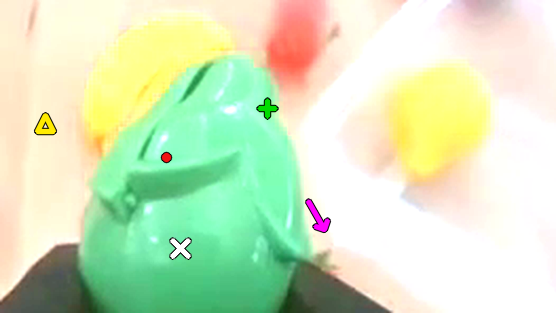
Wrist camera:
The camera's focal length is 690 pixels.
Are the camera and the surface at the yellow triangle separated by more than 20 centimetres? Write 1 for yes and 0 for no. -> 1
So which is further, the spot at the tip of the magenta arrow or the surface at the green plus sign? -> the spot at the tip of the magenta arrow
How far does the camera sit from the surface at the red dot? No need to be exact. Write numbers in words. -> nine centimetres
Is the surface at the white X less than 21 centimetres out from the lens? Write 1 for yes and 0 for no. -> 1
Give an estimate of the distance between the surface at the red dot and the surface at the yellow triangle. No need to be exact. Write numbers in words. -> twenty-six centimetres
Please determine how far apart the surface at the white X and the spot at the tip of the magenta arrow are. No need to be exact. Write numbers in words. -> twenty-four centimetres
